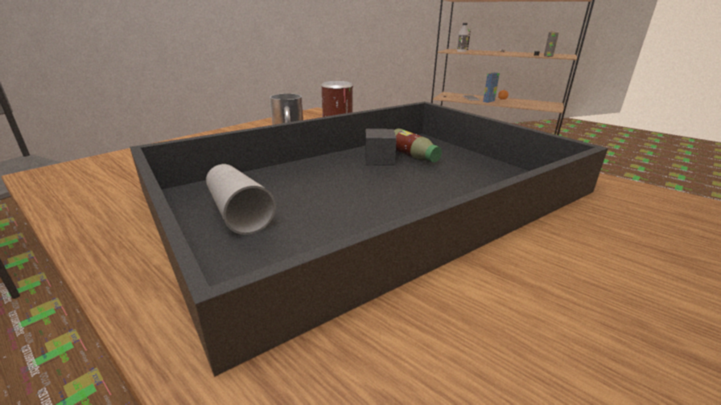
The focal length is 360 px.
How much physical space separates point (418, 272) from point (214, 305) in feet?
0.693

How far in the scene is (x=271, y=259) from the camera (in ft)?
1.366

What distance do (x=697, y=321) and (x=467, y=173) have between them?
371 mm

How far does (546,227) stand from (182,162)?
1.805 ft

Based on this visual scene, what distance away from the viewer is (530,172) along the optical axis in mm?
467

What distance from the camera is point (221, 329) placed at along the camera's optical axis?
0.271m

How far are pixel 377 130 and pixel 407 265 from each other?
376mm

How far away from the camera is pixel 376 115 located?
2.516ft

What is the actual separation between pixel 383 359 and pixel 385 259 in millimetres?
90

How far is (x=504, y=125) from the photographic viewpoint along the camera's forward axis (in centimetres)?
68.0

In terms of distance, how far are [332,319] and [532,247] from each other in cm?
26.7

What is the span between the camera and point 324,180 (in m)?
0.616

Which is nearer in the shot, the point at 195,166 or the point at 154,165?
the point at 154,165

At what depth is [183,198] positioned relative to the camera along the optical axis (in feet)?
1.810

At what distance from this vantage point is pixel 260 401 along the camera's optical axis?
10.50 inches

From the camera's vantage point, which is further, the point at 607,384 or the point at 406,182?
the point at 406,182

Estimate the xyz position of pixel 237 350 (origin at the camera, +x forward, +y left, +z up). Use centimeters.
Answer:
(28.7, 9.7, -11.7)

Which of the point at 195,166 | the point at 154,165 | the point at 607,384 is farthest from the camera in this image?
the point at 195,166

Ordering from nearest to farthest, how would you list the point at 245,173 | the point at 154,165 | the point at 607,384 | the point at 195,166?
the point at 607,384 → the point at 154,165 → the point at 195,166 → the point at 245,173

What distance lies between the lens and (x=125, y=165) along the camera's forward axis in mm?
673

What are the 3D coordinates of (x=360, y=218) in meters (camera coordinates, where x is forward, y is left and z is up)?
(0.500, 0.001, -0.023)

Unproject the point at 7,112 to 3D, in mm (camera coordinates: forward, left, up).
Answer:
(1709, 1654, 420)

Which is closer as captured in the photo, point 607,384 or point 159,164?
point 607,384
